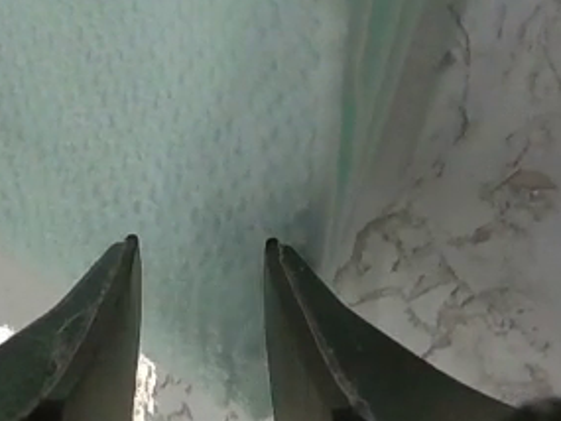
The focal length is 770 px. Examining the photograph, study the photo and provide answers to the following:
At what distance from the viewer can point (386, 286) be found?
6.36 inches

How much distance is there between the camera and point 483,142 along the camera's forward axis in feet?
0.461

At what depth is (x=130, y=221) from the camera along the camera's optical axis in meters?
0.173

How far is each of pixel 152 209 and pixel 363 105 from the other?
5.5 cm

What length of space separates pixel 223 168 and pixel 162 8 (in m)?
0.034

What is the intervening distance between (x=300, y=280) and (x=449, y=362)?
0.052 m

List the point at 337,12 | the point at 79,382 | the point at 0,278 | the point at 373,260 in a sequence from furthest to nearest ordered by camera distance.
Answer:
the point at 0,278, the point at 373,260, the point at 337,12, the point at 79,382

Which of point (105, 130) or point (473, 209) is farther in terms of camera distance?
point (105, 130)

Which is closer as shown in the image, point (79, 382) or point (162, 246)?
point (79, 382)

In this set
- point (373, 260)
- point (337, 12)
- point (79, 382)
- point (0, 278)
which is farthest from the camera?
point (0, 278)

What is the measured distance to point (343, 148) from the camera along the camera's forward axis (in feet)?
0.464

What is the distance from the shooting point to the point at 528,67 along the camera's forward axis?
0.132 meters

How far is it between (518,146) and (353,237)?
3.9cm

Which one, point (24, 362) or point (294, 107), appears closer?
point (24, 362)

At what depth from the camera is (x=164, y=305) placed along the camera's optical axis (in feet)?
0.575

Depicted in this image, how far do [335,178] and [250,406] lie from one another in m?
0.062

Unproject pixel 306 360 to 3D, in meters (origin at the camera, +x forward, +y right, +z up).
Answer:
(0.095, 0.003, -0.018)

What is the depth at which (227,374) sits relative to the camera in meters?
0.174

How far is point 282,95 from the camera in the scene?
14.1 centimetres

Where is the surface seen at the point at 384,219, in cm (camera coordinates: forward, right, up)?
(15.6, 2.0, -0.2)

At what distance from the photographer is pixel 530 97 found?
13.3 cm

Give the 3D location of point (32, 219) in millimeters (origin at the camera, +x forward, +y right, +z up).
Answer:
(193, -64, -2)

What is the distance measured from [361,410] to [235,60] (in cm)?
8.4
